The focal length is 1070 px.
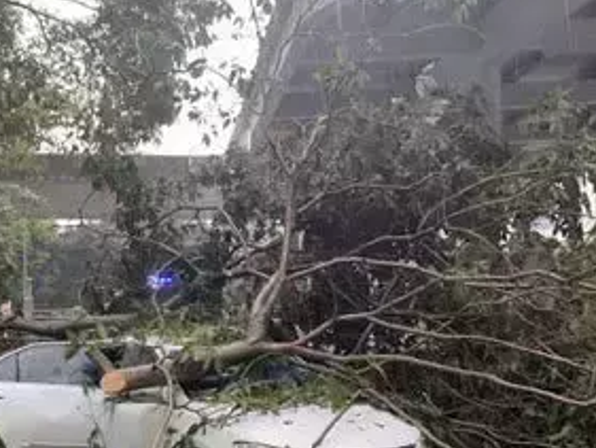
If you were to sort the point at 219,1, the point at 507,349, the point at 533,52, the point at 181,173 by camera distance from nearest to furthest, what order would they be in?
the point at 507,349
the point at 181,173
the point at 219,1
the point at 533,52

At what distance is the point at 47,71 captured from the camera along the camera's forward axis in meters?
13.3

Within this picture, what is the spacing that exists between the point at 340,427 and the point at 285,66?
589 centimetres

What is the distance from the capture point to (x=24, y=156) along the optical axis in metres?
17.8

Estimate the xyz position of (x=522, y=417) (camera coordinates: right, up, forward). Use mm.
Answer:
(1405, -1208, 6682)

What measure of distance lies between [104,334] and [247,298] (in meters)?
1.39

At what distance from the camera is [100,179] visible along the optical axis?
38.8 feet

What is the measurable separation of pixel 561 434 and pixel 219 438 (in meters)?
2.03

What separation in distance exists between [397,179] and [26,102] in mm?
7429

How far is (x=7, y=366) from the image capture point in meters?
8.28

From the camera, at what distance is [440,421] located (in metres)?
6.54

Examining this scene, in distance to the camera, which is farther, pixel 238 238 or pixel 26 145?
pixel 26 145

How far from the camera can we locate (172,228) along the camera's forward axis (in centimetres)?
931

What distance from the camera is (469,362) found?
6.97 meters

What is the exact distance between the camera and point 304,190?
8.35 metres

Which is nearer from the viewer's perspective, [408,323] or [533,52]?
[408,323]

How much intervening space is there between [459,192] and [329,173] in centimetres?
99

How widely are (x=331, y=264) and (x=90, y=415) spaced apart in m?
2.06

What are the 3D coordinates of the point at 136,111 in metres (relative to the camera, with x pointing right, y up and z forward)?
(-1.80, 1.25, 11.98)

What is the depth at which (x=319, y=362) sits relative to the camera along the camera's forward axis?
6780 mm

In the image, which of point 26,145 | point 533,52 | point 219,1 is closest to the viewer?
point 219,1

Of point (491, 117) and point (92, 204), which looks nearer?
point (491, 117)

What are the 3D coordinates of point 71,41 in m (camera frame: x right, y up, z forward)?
(-2.71, 2.17, 12.86)
